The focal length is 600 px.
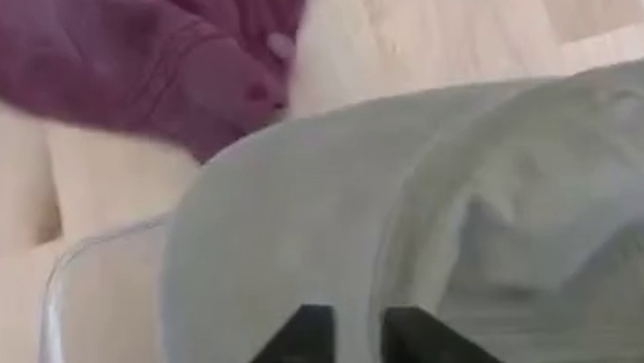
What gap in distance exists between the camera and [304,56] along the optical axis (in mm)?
327

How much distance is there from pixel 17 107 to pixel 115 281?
11.2 cm

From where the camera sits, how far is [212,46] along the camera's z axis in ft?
0.863

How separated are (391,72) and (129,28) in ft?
0.447

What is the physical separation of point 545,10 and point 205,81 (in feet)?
0.614

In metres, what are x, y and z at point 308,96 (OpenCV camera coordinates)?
(-0.008, -0.045, 0.323)

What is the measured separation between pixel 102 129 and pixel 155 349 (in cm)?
12.3

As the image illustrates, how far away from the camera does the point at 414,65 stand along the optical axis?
0.323 m

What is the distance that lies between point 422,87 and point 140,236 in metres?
0.169

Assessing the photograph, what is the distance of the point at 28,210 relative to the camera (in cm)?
31.9

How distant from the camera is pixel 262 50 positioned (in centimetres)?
30.6

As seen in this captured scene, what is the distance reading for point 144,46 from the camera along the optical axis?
0.263 m

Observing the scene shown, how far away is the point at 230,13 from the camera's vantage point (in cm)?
29.7

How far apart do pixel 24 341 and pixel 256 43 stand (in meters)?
0.199

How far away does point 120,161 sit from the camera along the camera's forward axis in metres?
0.321

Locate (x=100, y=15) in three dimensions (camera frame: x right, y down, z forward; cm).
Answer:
(-9.7, -7.2, 26.0)

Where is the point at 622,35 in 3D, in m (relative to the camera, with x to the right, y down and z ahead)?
(0.157, -0.076, 0.320)

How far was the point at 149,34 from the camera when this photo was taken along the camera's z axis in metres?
0.261
